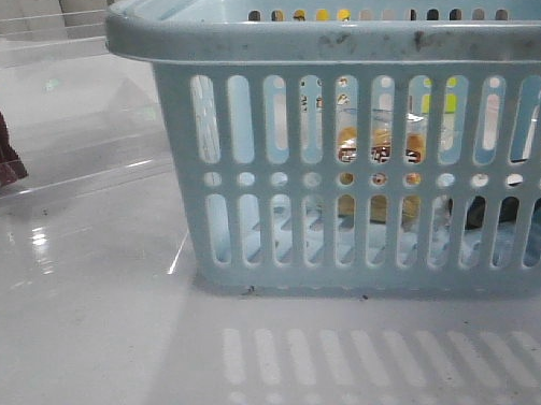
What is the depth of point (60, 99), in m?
0.698
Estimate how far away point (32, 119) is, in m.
0.635
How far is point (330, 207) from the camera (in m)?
0.311
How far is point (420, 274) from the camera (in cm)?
33.2
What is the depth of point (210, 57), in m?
0.249
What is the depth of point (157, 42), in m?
0.250
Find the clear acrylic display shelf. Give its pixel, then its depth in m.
(79, 110), 0.664 m
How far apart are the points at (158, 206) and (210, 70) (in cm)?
21.7
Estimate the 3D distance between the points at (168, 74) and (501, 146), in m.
0.184
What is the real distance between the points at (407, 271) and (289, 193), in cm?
9.0
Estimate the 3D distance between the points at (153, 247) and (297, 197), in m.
0.152
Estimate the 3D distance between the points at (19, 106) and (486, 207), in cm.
62.2
